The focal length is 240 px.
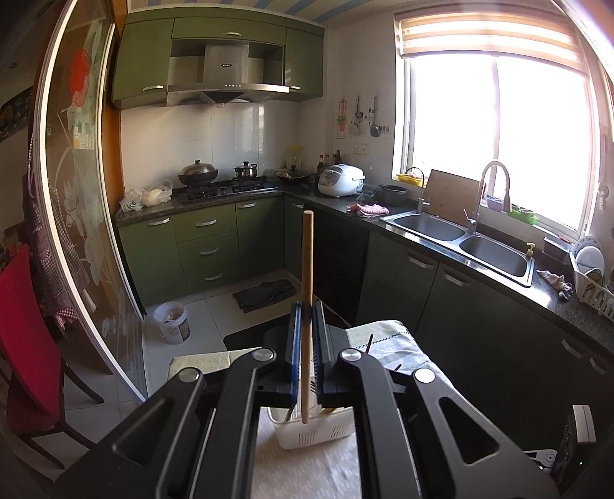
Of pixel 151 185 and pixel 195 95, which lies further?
pixel 151 185

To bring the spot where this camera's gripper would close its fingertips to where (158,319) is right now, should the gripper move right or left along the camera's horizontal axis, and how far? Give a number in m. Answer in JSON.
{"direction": "left", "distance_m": 0.950}

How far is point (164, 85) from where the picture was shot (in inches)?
43.63

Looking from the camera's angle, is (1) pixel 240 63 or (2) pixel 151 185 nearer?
(1) pixel 240 63

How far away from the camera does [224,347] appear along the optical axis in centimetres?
136.5

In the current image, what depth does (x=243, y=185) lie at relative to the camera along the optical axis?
179.7cm

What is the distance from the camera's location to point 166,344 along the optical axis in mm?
1301

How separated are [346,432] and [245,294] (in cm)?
165.2

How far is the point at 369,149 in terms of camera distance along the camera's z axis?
1.67m

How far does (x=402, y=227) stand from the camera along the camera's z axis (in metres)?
1.06

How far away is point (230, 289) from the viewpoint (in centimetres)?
192.0

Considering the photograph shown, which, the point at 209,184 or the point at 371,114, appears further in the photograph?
the point at 209,184

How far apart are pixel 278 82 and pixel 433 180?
1451 mm

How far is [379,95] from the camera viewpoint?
142.2cm

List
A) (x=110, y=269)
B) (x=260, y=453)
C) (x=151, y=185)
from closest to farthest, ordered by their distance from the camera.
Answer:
(x=260, y=453), (x=110, y=269), (x=151, y=185)

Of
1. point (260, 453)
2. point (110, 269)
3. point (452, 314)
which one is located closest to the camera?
point (260, 453)

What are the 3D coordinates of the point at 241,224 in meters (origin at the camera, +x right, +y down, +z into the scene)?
(-0.469, -0.200, 1.712)

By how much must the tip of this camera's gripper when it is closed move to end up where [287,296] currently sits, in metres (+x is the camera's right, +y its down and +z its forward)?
(-0.137, 0.324, 1.720)

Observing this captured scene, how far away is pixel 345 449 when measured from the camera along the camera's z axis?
29.8 centimetres

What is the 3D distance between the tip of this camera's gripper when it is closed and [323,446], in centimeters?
35.2

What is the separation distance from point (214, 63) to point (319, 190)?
4.360ft

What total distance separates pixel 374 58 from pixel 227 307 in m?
2.28

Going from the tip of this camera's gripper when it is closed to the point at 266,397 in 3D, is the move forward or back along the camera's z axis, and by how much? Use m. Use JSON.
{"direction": "back", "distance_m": 0.071}

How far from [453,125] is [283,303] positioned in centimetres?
177.9

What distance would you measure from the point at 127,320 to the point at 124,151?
4.449 ft

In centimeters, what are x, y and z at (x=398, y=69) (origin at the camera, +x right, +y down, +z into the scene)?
(67.7, -131.4, 122.5)

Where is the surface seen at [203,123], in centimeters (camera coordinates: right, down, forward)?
(-87.9, -111.9, 170.4)
